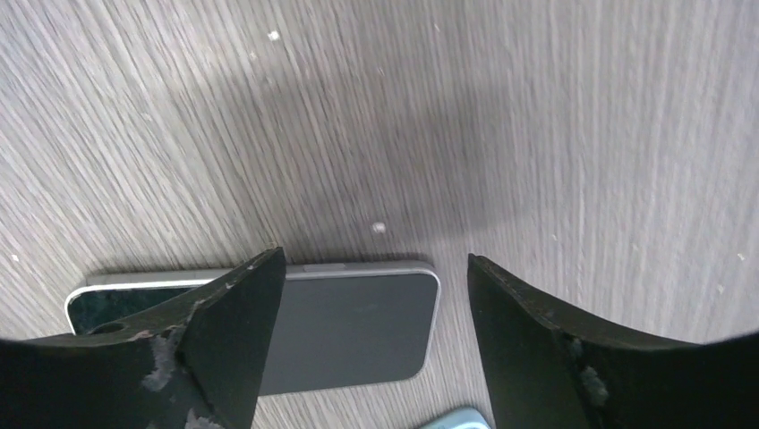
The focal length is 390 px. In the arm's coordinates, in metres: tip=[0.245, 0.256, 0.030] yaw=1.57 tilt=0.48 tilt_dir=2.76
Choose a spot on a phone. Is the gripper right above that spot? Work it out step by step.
Phone: at (352, 335)
Going straight down, the gripper lands at: (367, 239)
Error right in the picture: about -0.008 m
Error up in the picture: about -0.046 m
Picture right, in the arm's axes = (cos(yaw), sin(yaw)) = (cos(1.57), sin(1.57)) = (0.001, 1.000)
Picture up, in the arm's axes = (-sin(yaw), cos(yaw)) = (-1.000, 0.001)
Move = error right * picture right + error up * picture up = -0.008 * (0.001, 1.000) + (-0.046) * (-1.000, 0.001) = (0.046, -0.008) m
Goal = tip + move = (0.245, 0.256) + (0.046, -0.008) = (0.291, 0.248) m
Distance to move = sqrt(0.046^2 + (-0.008)^2) = 0.047 m
Lined up (within 0.02 m)? 0.047 >= 0.02, so no
